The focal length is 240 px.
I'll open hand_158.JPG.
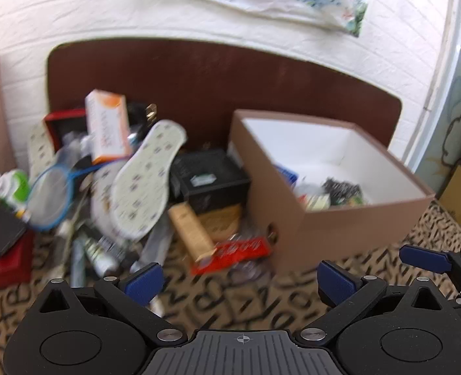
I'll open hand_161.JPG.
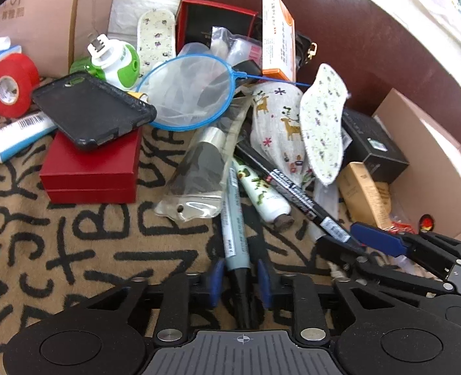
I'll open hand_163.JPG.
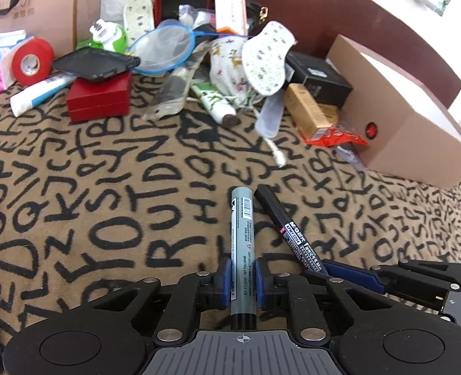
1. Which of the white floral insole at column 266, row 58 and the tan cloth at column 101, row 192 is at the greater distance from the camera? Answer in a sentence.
The white floral insole is farther.
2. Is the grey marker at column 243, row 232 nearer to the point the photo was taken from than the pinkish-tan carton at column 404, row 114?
yep
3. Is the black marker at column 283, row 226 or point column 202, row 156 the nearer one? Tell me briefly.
Should be the black marker at column 283, row 226.
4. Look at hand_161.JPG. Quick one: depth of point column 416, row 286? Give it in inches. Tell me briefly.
Looks like 3.9 in.
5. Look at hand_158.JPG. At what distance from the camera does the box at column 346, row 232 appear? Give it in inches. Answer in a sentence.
Its depth is about 10.9 in.
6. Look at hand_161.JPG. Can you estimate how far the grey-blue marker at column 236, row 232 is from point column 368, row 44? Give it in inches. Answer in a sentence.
The distance is about 15.0 in.
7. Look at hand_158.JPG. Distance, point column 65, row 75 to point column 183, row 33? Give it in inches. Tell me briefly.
Estimated: 8.9 in.
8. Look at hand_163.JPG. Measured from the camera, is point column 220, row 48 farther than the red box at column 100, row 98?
yep
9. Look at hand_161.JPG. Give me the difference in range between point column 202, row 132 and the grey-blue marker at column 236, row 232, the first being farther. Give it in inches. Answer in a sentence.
It's 1.4 in deeper.
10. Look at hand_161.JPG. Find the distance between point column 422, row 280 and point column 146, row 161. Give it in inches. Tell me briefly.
~8.8 in
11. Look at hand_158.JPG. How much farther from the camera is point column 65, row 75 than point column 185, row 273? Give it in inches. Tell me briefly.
Around 2.0 in deeper.
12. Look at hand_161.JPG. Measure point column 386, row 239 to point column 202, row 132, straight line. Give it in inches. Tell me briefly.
Estimated: 7.2 in.
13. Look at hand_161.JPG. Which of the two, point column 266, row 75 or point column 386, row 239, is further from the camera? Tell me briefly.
Point column 266, row 75.
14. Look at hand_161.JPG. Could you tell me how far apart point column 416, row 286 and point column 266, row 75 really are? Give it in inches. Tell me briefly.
About 9.4 in, straight-line.
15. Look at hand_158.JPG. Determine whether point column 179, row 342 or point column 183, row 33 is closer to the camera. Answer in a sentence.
Point column 179, row 342 is nearer.
